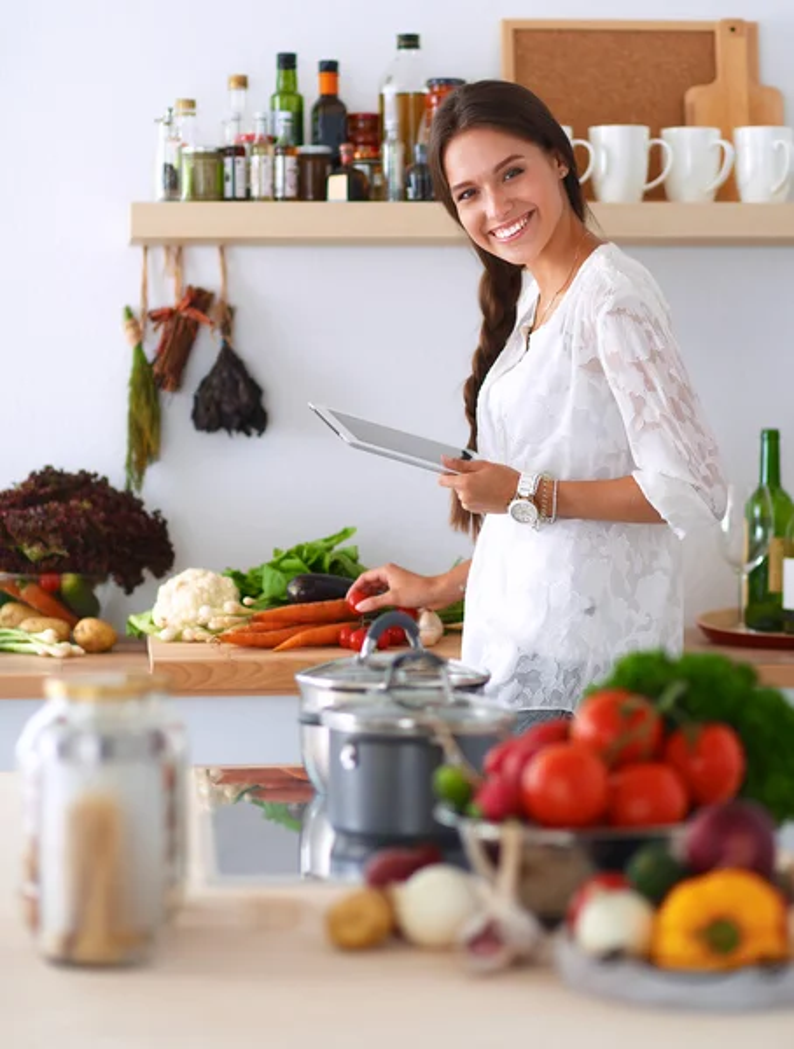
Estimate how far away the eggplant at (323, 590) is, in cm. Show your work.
Endpoints: (286, 590), (352, 584)
True size ≈ 12.4 cm
Apparent size = √((352 − 286)² + (590 − 584)²) = 66 px
Focal length ≈ 1660 px
Distance from the camera = focal length × true size ÷ apparent size = 1660 × 12.4 ÷ 66 = 311.9 cm
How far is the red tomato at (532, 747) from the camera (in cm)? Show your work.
Endpoints: (505, 778), (569, 717)
True size ≈ 6.1 cm
Apparent size = √((569 − 505)² + (778 − 717)²) = 88 px
Distance from the camera = focal length × true size ÷ apparent size = 1660 × 6.1 ÷ 88 = 115.1 cm
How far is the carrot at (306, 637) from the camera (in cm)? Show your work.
Endpoints: (273, 649), (340, 640)
True size ≈ 12.1 cm
Apparent size = √((340 − 273)² + (649 − 640)²) = 68 px
Distance from the camera = focal length × true size ÷ apparent size = 1660 × 12.1 ÷ 68 = 295.4 cm
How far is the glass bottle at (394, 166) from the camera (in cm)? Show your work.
Endpoints: (393, 131), (393, 201)
True size ≈ 14.0 cm
Apparent size = 201 − 131 = 70 px
Distance from the camera = focal length × true size ÷ apparent size = 1660 × 14.0 ÷ 70 = 332.0 cm
